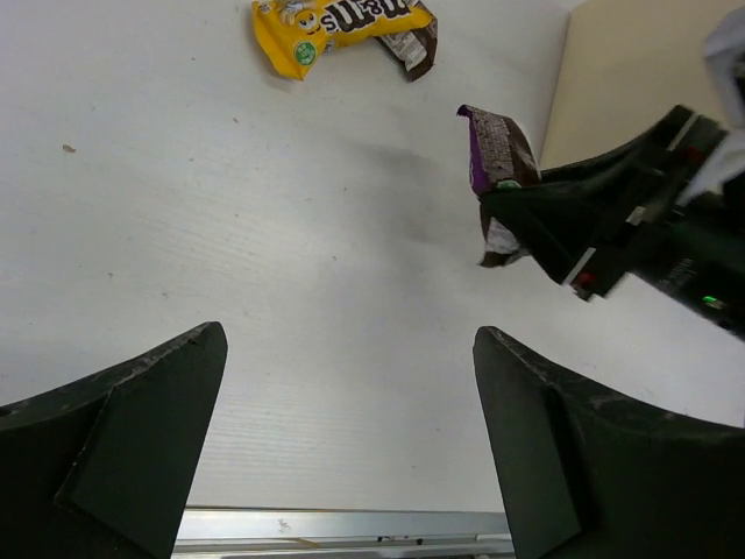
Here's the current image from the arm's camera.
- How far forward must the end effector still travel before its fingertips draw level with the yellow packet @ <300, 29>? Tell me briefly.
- Around 10.1 in to go.
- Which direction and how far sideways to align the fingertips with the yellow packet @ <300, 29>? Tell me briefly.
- Probably 1.6 in left.
